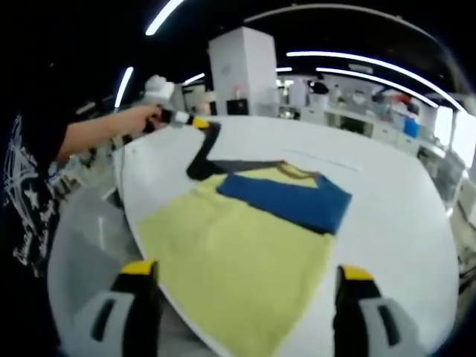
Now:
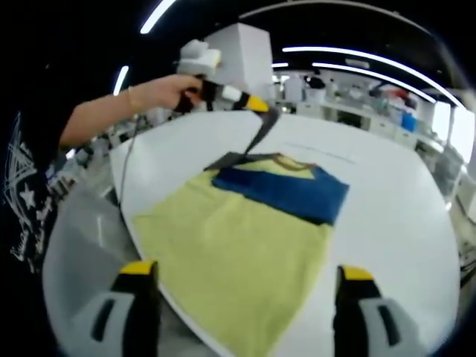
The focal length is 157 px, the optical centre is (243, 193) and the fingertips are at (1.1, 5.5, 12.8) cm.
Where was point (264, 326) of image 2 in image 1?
[265, 332]
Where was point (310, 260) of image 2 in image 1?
[312, 269]
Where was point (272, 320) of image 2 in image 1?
[273, 326]
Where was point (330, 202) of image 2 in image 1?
[333, 212]
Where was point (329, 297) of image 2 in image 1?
[329, 303]
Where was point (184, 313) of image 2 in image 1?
[186, 316]
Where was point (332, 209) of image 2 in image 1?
[335, 218]
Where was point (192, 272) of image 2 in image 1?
[194, 276]
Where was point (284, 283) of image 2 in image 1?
[286, 291]
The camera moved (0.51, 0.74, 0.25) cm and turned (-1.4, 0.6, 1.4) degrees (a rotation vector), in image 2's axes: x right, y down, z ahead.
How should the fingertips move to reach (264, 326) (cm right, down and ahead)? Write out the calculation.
In image 1: (265, 332)
Lens distortion: too large to triangulate
Estimated depth ≈ 13.3 cm
Right of the camera ≈ 2.4 cm
Down from the camera ≈ 15.6 cm
Offset = (right, down, depth) − fingertips = (2.4, 15.6, 13.3) − (1.1, 5.5, 12.8) = (1.3, 10.1, 0.5) cm
Would closing now pinch that exact spot? no
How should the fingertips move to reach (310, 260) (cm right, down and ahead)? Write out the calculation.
In image 1: (312, 269)
Lens distortion: too large to triangulate
Estimated depth ≈ 19.7 cm
Right of the camera ≈ 9.6 cm
Down from the camera ≈ 9.8 cm
Offset = (right, down, depth) − fingertips = (9.6, 9.8, 19.7) − (1.1, 5.5, 12.8) = (8.5, 4.3, 6.9) cm
Would closing now pinch that exact spot? no
